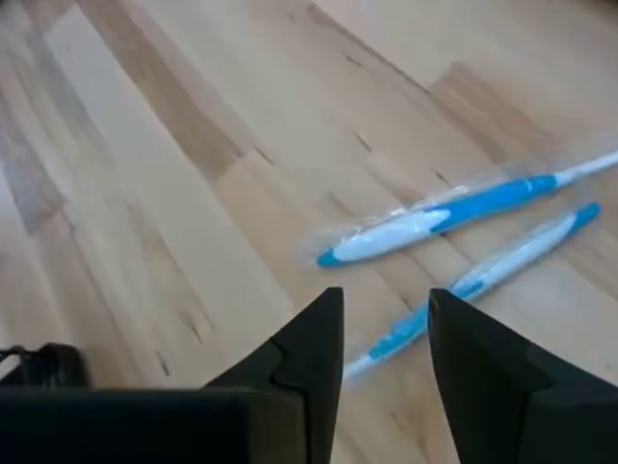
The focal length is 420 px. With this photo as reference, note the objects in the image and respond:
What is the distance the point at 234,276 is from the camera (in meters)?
0.243

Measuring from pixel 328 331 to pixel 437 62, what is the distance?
20.2cm

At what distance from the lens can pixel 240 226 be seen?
0.825 feet

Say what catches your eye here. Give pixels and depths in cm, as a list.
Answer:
- blue-and-white brushes (500, 205): 18.8 cm

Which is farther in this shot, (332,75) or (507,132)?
(332,75)

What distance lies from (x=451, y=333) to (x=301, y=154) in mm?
184

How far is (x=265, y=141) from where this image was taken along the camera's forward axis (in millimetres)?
264

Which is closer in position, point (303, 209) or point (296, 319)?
point (296, 319)

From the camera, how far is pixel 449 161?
209 mm

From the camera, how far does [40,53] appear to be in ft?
1.325

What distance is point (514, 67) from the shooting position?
0.210m

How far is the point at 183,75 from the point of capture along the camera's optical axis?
314 mm

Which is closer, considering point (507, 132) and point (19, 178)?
point (507, 132)

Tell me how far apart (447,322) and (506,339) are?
0.013m

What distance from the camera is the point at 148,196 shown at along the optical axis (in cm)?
29.0

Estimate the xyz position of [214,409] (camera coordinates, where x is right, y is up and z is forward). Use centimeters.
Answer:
(-0.8, -1.5, 3.5)

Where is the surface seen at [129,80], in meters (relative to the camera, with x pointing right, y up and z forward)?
(-0.139, 0.118, 0.338)

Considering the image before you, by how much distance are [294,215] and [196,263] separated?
6.8 cm
